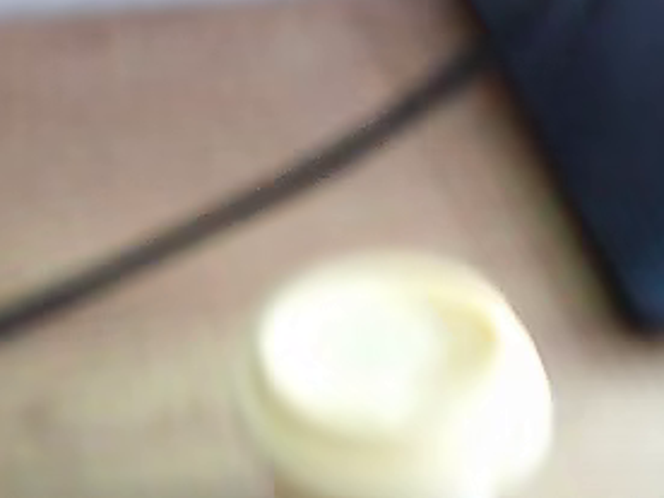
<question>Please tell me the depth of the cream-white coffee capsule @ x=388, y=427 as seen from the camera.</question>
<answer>The cream-white coffee capsule @ x=388, y=427 sits about 0.116 m away.</answer>
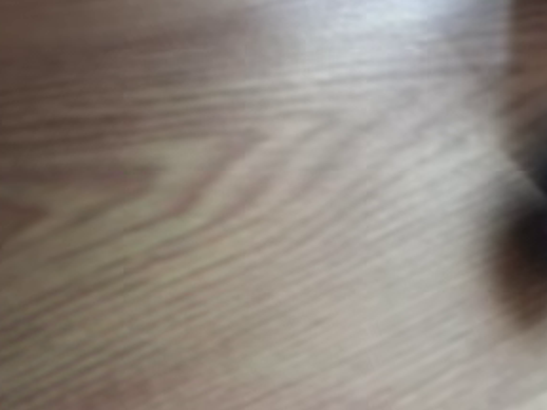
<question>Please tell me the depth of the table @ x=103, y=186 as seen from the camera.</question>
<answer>The table @ x=103, y=186 sits about 0.261 m away.</answer>
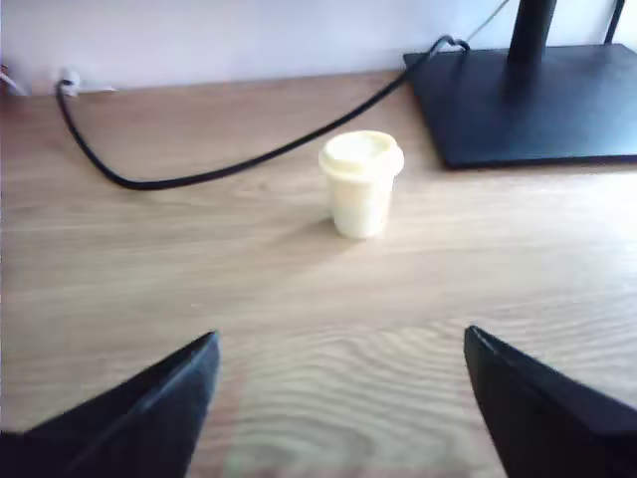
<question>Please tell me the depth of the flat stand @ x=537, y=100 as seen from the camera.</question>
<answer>The flat stand @ x=537, y=100 sits about 0.301 m away.</answer>
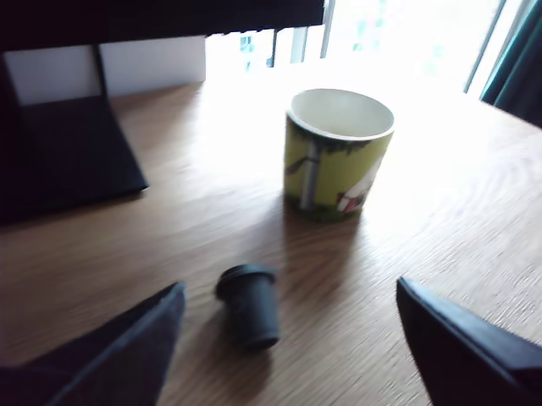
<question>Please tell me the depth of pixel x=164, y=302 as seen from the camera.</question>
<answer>Pixel x=164, y=302 sits about 0.115 m away.</answer>
